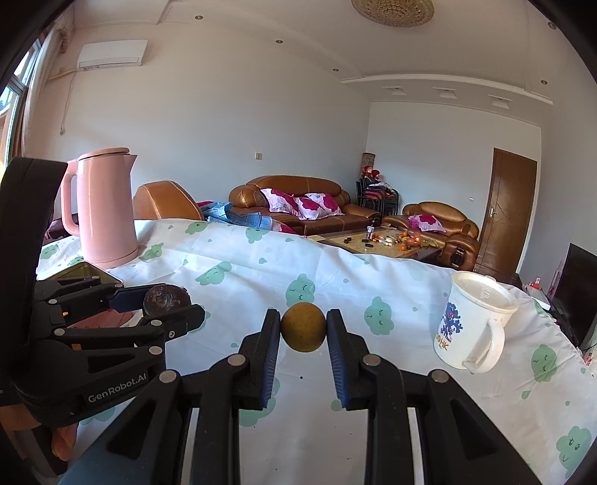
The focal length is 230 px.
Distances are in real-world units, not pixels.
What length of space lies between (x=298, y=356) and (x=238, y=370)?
6.50 inches

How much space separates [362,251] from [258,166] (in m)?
1.990

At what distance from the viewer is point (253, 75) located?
2264 mm

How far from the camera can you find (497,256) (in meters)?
2.862

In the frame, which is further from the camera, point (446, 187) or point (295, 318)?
point (446, 187)

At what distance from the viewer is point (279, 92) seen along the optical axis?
2.612m

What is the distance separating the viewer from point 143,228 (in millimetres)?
452

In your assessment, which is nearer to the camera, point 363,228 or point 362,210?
point 363,228

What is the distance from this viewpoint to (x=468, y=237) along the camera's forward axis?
271.2 cm

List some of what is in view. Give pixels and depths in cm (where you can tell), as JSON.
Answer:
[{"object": "pink kettle", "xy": [102, 209]}, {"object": "dark fruit", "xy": [163, 297], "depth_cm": 14.6}, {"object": "small yellow-brown round fruit", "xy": [303, 326], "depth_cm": 11.3}, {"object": "low coffee table", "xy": [353, 246]}, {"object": "white printed mug", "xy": [473, 325], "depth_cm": 18.5}, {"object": "tin", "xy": [80, 272]}]

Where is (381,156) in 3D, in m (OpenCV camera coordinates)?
(1.608, -2.022, 4.082)

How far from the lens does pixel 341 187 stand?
410.4cm

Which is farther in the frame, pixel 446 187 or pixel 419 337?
pixel 446 187

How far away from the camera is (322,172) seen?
366.4 centimetres

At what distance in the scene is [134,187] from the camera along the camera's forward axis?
6.097 ft

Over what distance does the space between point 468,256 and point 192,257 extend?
315.1 cm

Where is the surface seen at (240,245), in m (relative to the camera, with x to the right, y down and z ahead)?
(-0.109, -0.020, 0.400)

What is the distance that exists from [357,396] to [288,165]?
340.1cm
